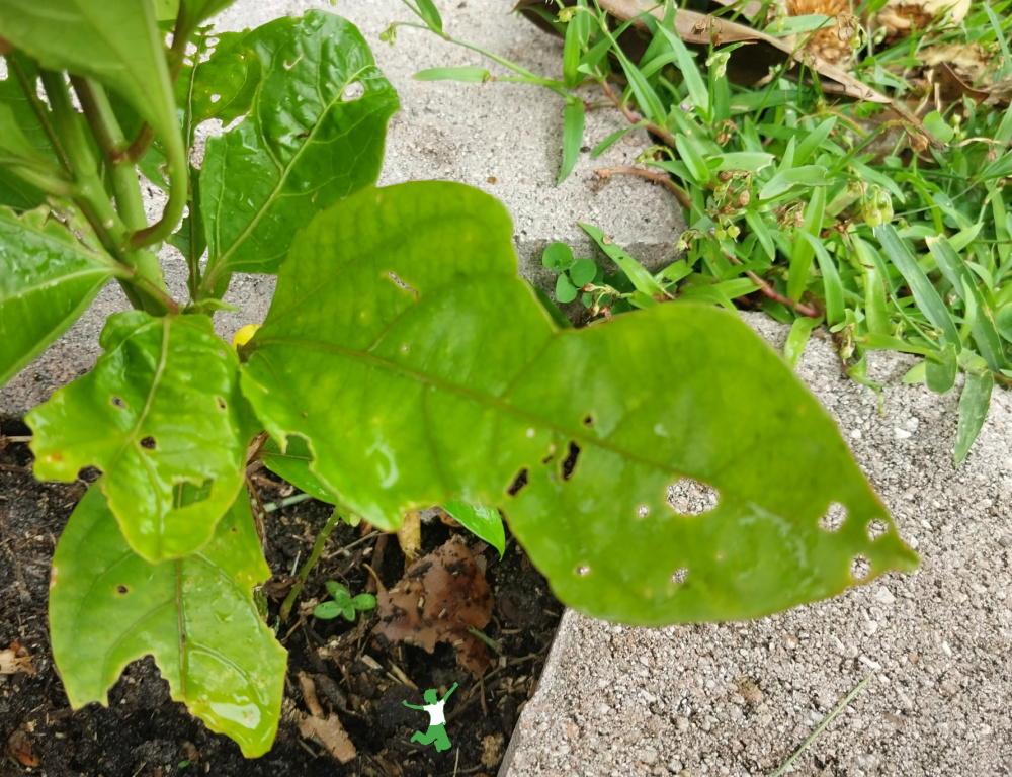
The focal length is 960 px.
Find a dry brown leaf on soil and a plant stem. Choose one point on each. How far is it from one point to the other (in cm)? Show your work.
Dry brown leaf on soil: pixel (440, 605), depth: about 34.9 cm
Plant stem: pixel (111, 151), depth: about 21.7 cm
Offset in the image plane: about 14.8 cm
Depth offset = 34.9 - 21.7 = 13.2 cm
Straight-line distance = sqrt(offset in the image plane^2 + depth offset^2) = sqrt(14.8^2 + 13.2^2) = 19.8 cm
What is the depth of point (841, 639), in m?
0.315
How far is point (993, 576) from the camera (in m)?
0.327
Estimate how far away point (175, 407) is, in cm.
20.5
